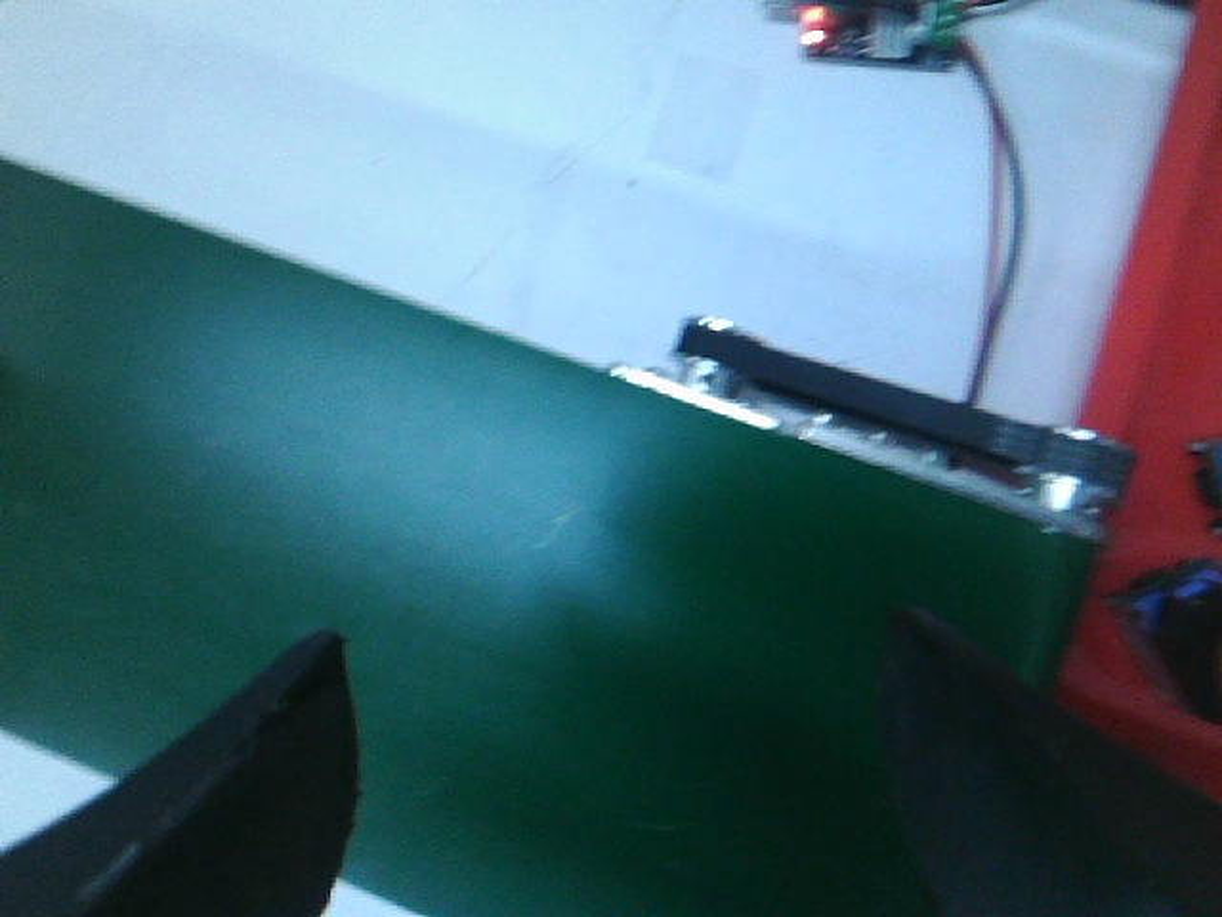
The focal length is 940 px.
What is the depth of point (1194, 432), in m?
0.290
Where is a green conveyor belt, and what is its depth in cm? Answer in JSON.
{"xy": [608, 597], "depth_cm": 23.7}
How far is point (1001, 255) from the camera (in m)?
0.306
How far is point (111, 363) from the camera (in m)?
0.250
